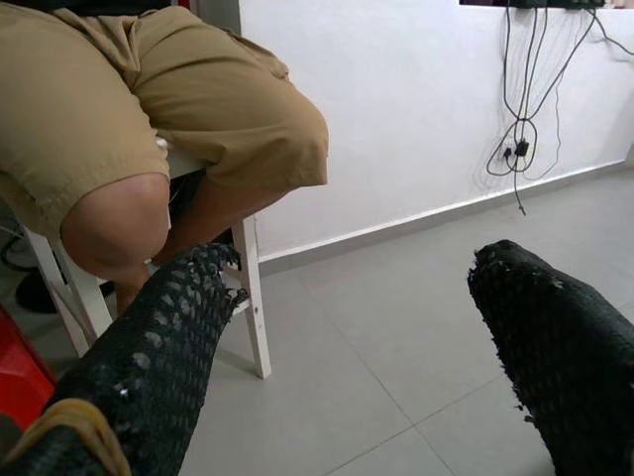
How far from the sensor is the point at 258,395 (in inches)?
40.72

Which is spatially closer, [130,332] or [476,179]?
[130,332]

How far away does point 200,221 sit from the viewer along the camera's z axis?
0.755 m

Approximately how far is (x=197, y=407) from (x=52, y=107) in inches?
18.52

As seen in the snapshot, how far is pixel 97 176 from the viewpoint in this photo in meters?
0.401

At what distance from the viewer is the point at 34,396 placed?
63.5cm

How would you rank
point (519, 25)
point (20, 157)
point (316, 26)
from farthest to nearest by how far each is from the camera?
point (519, 25) > point (316, 26) > point (20, 157)

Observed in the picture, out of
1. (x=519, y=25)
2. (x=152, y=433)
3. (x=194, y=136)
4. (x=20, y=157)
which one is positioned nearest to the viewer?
(x=152, y=433)

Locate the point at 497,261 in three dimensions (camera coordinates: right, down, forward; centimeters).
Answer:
(4.2, 0.7, 9.0)

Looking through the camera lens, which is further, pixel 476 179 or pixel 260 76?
pixel 476 179

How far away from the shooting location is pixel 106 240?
0.419 metres

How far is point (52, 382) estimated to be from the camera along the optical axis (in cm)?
70.2

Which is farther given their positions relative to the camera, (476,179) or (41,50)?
(476,179)

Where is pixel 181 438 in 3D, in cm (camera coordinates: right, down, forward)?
(-2.2, 3.6, 7.0)

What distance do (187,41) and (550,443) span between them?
69.7cm

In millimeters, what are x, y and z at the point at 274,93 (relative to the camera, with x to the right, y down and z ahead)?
(-53, -202, 592)

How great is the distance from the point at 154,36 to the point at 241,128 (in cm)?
22.1

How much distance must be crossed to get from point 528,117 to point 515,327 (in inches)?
73.84

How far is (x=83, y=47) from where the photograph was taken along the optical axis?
21.80 inches

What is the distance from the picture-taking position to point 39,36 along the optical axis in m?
0.516

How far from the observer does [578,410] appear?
0.213 feet

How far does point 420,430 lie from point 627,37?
6.036 feet

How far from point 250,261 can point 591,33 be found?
167.0 centimetres
